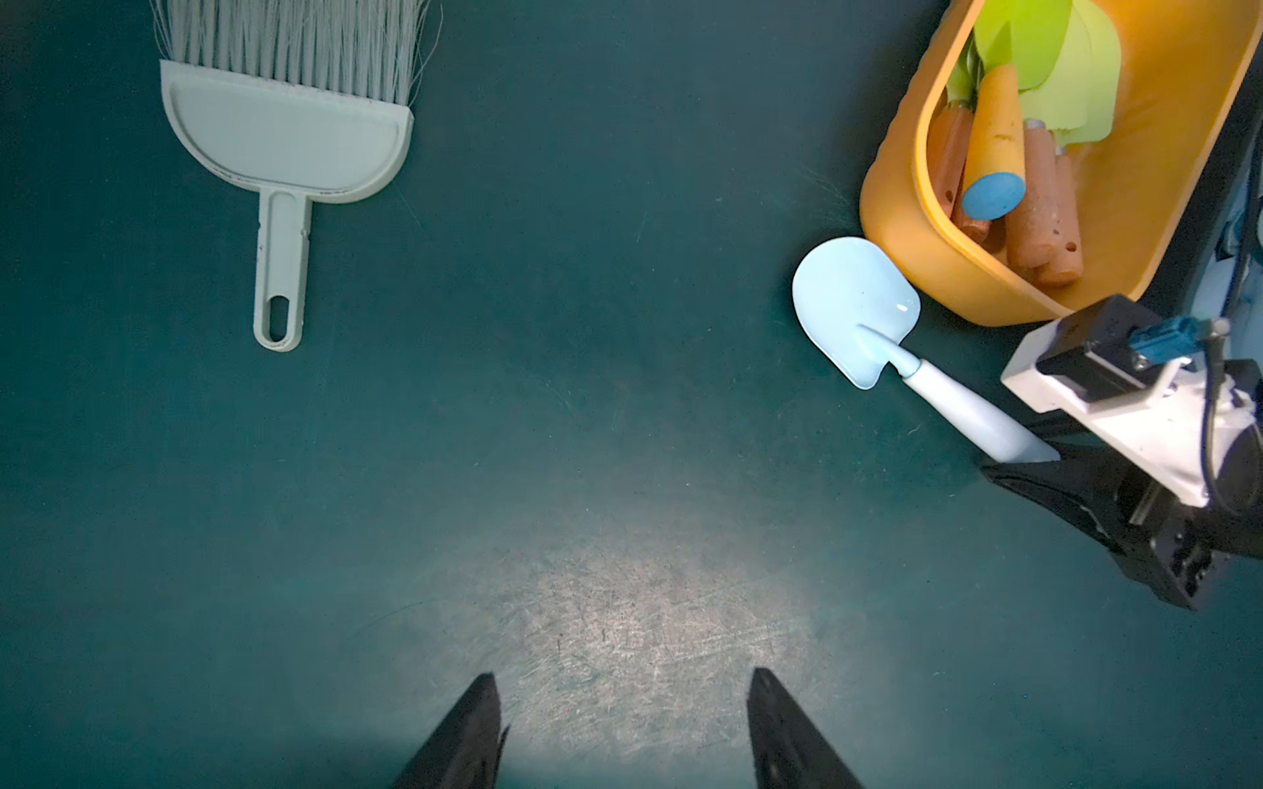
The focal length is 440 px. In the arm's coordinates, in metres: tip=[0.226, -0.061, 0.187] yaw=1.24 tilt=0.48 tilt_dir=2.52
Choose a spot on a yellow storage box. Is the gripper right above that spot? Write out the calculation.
Yellow storage box: pixel (902, 219)
Going straight down, the gripper lands at: (581, 500)
Offset right in the picture ≈ 0.180 m
Offset up in the picture ≈ 0.154 m
Picture right, in the arm's axes = (cos(yaw), sin(yaw)) = (cos(1.24), sin(1.24)) = (0.325, 0.946)
Picture up, in the arm's axes = (-sin(yaw), cos(yaw)) = (-0.946, 0.325)
Move = offset right × picture right + offset up × picture up = 0.180 × (0.325, 0.946) + 0.154 × (-0.946, 0.325) = (-0.087, 0.220) m
New position = tip + move = (0.226, -0.061) + (-0.087, 0.220) = (0.139, 0.159) m
Length of the move = √((-0.087)² + 0.220²) = 0.237 m
Lined up (within 0.02 m)? 0.237 ≥ 0.02, so no
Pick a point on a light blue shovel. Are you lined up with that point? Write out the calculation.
Light blue shovel: pixel (850, 308)
Going straight down, the gripper lands at: (581, 500)
Offset right in the picture ≈ 0.170 m
Offset up in the picture ≈ 0.112 m
Picture right, in the arm's axes = (cos(yaw), sin(yaw)) = (cos(1.24), sin(1.24)) = (0.325, 0.946)
Picture up, in the arm's axes = (-sin(yaw), cos(yaw)) = (-0.946, 0.325)
Move = offset right × picture right + offset up × picture up = 0.170 × (0.325, 0.946) + 0.112 × (-0.946, 0.325) = (-0.051, 0.197) m
New position = tip + move = (0.226, -0.061) + (-0.051, 0.197) = (0.175, 0.136) m
Length of the move = √((-0.051)² + 0.197²) = 0.203 m
Lined up (within 0.02 m)? 0.203 ≥ 0.02, so no
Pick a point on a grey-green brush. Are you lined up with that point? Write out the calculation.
Grey-green brush: pixel (287, 137)
Going straight down, the gripper lands at: (581, 500)
Offset right in the picture ≈ -0.155 m
Offset up in the picture ≈ 0.187 m
Picture right, in the arm's axes = (cos(yaw), sin(yaw)) = (cos(1.24), sin(1.24)) = (0.325, 0.946)
Picture up, in the arm's axes = (-sin(yaw), cos(yaw)) = (-0.946, 0.325)
Move = offset right × picture right + offset up × picture up = -0.155 × (0.325, 0.946) + 0.187 × (-0.946, 0.325) = (-0.227, -0.086) m
New position = tip + move = (0.226, -0.061) + (-0.227, -0.086) = (-0.001, -0.147) m
Length of the move = √((-0.227)² + (-0.086)²) = 0.243 m
Lined up (within 0.02 m)? 0.243 ≥ 0.02, so no
